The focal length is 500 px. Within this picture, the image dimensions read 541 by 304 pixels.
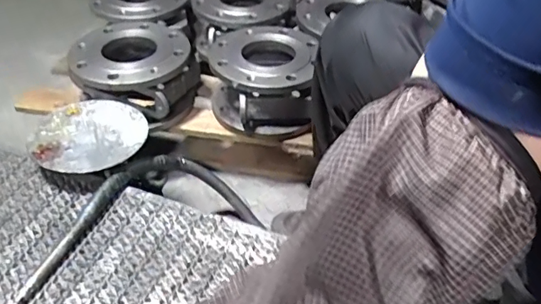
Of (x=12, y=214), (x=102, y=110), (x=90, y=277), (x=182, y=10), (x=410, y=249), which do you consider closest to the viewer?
(x=410, y=249)

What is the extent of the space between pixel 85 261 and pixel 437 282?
19.78 inches

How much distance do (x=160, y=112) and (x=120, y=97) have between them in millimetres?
76

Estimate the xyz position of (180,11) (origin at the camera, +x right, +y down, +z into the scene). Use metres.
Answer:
(-0.188, -0.294, 1.036)

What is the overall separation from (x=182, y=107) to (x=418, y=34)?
1.883 ft

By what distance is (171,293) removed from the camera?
1.912ft

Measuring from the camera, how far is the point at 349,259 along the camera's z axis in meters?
0.232

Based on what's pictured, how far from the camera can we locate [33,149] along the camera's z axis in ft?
2.262

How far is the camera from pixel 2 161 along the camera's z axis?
735 millimetres

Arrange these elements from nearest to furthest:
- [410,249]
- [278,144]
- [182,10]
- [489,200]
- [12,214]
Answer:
1. [489,200]
2. [410,249]
3. [12,214]
4. [278,144]
5. [182,10]

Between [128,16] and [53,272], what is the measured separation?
1.700ft

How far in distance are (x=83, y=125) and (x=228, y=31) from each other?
1.163 ft

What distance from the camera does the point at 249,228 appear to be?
25.67 inches

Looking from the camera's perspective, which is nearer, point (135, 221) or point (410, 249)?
point (410, 249)

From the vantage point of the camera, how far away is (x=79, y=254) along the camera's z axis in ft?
2.040

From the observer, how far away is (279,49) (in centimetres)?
90.6

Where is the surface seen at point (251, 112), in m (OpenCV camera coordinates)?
(-0.033, -0.068, 0.859)

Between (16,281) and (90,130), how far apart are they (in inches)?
9.25

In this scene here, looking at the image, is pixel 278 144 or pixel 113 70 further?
pixel 278 144

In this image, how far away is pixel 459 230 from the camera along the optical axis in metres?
0.204

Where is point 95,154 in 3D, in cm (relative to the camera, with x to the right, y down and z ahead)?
(-24.4, 0.4, 69.0)

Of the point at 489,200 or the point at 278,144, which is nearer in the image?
the point at 489,200

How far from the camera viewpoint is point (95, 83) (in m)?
0.786
